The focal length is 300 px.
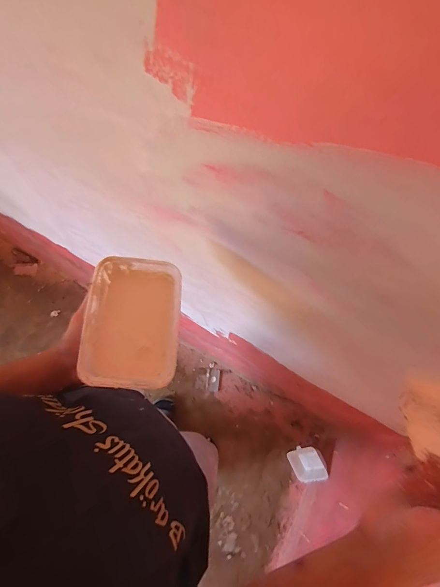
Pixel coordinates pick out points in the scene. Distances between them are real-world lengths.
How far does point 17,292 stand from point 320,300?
5.568 feet

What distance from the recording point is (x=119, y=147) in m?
0.415

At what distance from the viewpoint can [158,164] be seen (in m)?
0.391

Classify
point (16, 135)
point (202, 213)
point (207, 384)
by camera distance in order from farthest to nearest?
point (207, 384) → point (16, 135) → point (202, 213)

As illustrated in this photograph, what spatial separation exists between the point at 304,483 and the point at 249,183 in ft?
4.880

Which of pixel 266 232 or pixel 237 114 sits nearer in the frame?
pixel 237 114

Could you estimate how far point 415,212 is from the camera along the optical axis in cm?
25.3

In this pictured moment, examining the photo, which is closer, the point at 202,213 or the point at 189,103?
the point at 189,103

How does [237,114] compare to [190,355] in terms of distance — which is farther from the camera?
[190,355]

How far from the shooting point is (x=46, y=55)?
1.112ft

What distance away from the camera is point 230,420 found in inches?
59.34

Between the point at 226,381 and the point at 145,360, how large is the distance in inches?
46.58

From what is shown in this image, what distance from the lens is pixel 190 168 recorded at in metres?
0.361

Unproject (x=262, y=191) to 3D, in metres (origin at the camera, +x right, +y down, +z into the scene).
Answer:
(0.046, -0.111, 0.329)

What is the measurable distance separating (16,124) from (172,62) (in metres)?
0.369

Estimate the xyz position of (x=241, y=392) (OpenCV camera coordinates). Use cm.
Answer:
(11.0, 50.6, 154.2)

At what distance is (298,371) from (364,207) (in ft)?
2.335

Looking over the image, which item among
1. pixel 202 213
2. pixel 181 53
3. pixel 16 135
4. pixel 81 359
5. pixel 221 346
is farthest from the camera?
pixel 221 346

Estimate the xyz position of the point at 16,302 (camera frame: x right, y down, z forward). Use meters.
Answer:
(-1.090, 0.048, 1.625)

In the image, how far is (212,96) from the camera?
262 millimetres

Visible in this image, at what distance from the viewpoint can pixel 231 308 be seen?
73.8 centimetres

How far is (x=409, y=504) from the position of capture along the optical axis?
271mm

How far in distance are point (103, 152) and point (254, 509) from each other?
1558mm
